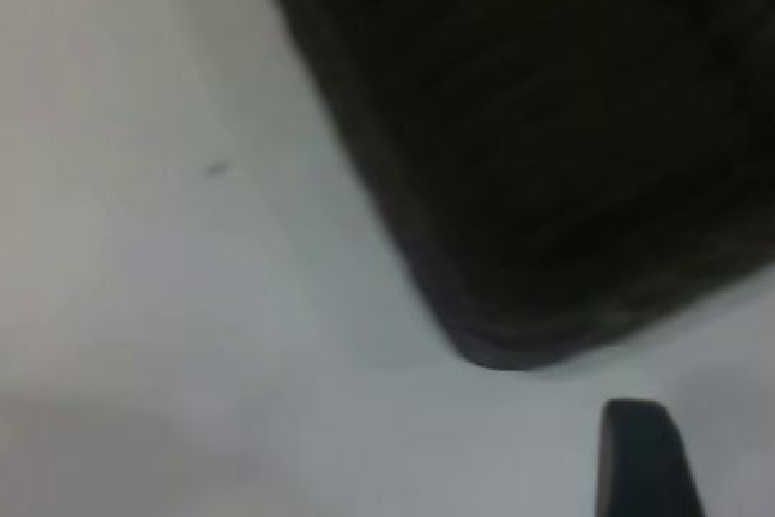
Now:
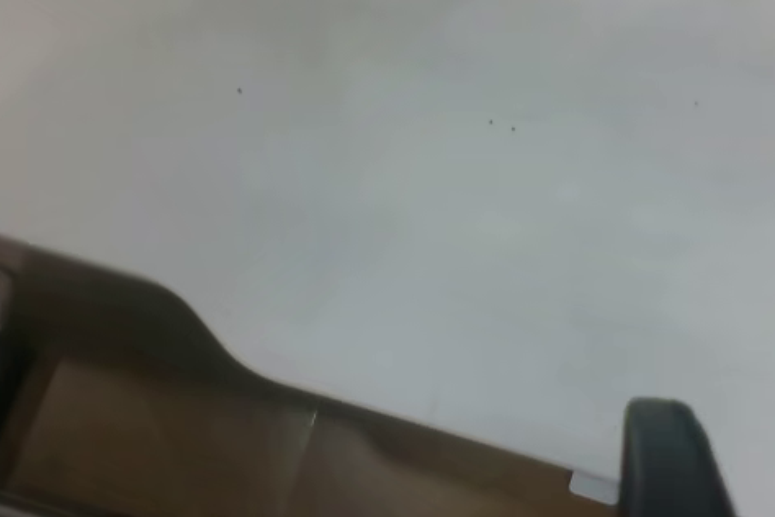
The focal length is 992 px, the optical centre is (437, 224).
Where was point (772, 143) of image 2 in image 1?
out of view
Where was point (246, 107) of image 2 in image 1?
out of view
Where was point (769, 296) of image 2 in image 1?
out of view
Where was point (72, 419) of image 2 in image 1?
out of view
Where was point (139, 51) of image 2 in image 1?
[239, 508]
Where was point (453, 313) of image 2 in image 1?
out of view
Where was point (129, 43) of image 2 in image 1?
[228, 502]
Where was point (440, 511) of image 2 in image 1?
out of view
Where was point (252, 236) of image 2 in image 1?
out of view
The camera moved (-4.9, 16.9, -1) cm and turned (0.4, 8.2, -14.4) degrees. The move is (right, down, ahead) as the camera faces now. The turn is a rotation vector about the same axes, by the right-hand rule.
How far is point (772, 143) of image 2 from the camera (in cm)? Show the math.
Same point in image 1: out of view, so can't triangulate
Depth by eye ≈ 42.3 cm
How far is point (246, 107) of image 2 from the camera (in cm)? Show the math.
Same point in image 1: out of view, so can't triangulate
Depth by eye ≈ 42.5 cm
